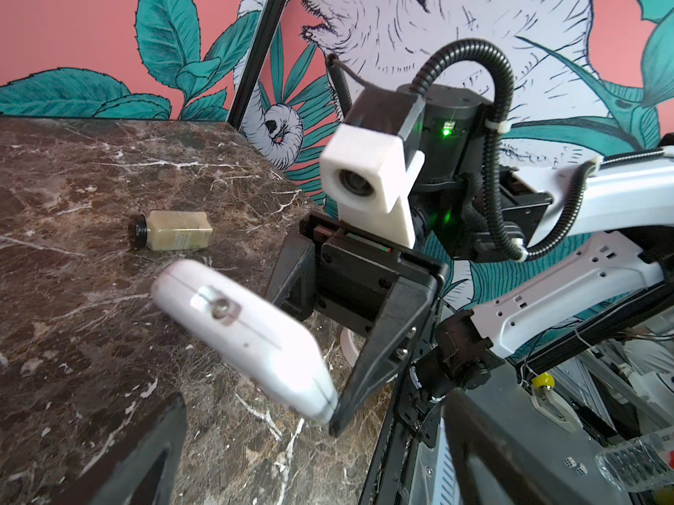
For this image, determine the depth of the surface at (336, 285).
20cm
For this image, determine the depth of the surface at (512, 327).
41cm
For this image, determine the depth of the surface at (432, 126).
18cm
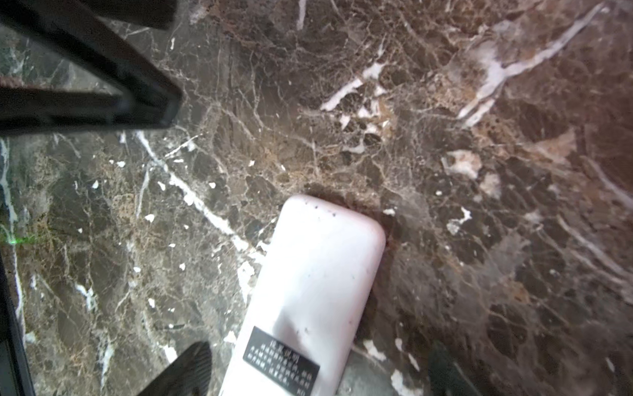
For this image, determine the depth of the surface at (58, 360).
19cm
For this image, determine the depth of the surface at (256, 328).
12cm
For this image, determine the depth of the surface at (151, 278).
17cm
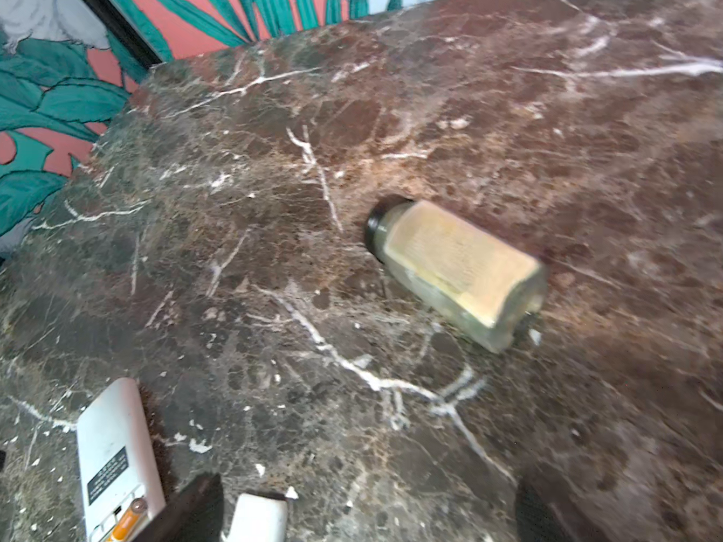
For this image, determine the depth of the surface at (93, 158).
62cm
For this image, determine the depth of the surface at (696, 315).
17cm
For this image, determine the depth of the surface at (226, 366).
28cm
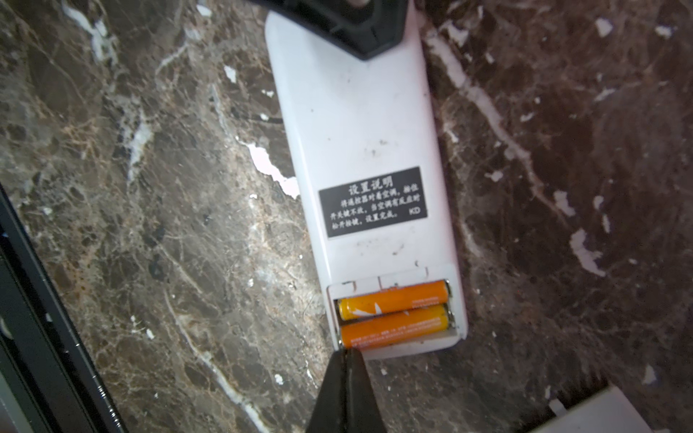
For this image, determine the depth of the surface at (601, 128).
9cm
For this image, determine the depth of the surface at (606, 147).
9cm
For this image, determine the depth of the surface at (499, 99).
10cm
